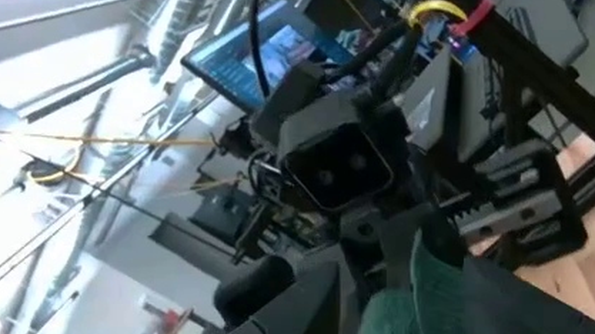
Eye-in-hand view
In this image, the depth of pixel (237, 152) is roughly 1.29 metres.
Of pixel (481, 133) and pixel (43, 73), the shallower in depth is pixel (481, 133).
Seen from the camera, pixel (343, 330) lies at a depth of 0.18 metres.
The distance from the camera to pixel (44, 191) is 4.39 metres.
